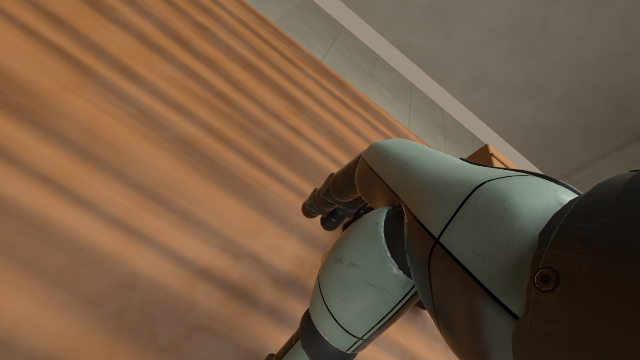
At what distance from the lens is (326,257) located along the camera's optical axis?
10.2 centimetres

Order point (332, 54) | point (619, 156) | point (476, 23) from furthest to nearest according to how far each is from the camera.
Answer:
point (619, 156) > point (476, 23) > point (332, 54)

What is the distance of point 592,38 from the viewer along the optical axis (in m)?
3.230

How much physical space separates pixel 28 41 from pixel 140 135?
131 millimetres

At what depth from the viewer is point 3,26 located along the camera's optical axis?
285 millimetres

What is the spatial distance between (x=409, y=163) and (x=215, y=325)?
0.217 m

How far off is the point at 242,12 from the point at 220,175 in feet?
1.184

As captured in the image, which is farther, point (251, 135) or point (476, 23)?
point (476, 23)

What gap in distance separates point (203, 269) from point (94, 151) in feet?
0.451

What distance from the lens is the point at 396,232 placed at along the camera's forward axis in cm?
8.7

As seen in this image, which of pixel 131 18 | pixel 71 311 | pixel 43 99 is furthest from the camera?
pixel 131 18

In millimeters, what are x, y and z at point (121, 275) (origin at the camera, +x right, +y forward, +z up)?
(-145, 229, -70)

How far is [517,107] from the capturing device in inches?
151.23

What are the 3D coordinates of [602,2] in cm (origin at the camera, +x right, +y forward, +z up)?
(273.2, 303.3, 171.7)

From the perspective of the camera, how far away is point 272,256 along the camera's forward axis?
1.008 ft

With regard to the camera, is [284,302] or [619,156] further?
[619,156]

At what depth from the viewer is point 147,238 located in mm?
253

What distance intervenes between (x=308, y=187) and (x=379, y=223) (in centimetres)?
30.2

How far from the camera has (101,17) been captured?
35.7 cm

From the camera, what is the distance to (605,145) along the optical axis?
388.1 centimetres

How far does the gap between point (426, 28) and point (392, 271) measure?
13.230 feet

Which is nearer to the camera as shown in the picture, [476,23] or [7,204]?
[7,204]

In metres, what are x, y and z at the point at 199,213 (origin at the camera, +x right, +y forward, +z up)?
(-0.111, 0.290, -0.031)
